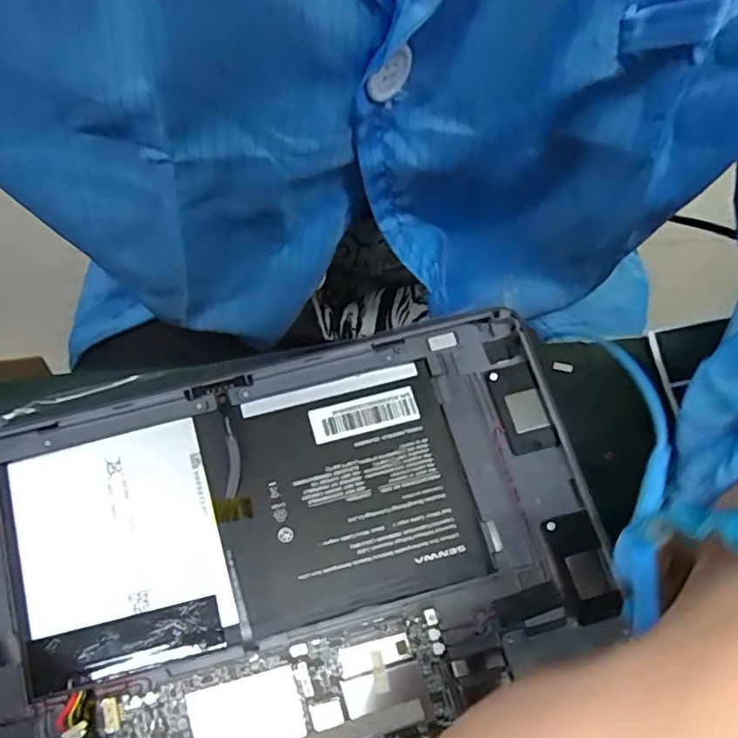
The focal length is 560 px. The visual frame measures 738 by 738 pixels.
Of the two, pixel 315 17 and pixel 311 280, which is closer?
pixel 315 17

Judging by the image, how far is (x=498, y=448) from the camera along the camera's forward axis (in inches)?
8.91

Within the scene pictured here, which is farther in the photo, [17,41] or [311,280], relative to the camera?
[311,280]

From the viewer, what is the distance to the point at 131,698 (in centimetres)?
17.2

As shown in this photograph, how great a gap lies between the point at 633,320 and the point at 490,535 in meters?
0.301

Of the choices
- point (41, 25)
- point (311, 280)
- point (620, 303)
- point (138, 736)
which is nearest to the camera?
point (138, 736)

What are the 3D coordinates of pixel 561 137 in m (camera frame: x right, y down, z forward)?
(0.079, -0.093, 0.266)

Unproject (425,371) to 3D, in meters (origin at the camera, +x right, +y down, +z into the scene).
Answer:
(0.022, 0.004, 0.237)

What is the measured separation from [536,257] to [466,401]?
0.140 metres

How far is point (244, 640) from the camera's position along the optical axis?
0.184 metres

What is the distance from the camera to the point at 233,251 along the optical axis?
0.292 metres

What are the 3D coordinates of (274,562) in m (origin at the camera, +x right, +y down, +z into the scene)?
(-0.036, 0.073, 0.197)

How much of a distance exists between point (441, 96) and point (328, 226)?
0.265ft

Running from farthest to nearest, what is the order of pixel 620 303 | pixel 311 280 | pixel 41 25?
pixel 620 303 → pixel 311 280 → pixel 41 25

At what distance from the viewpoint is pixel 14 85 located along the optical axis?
210mm

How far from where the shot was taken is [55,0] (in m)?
0.189

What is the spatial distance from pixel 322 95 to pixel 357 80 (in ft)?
0.046

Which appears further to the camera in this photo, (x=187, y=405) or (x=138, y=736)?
(x=187, y=405)

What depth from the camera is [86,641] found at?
0.180 meters

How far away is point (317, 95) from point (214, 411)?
12.6 cm

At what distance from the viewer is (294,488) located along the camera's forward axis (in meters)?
0.210

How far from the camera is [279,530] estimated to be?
20.2cm

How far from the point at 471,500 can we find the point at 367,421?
5.1cm
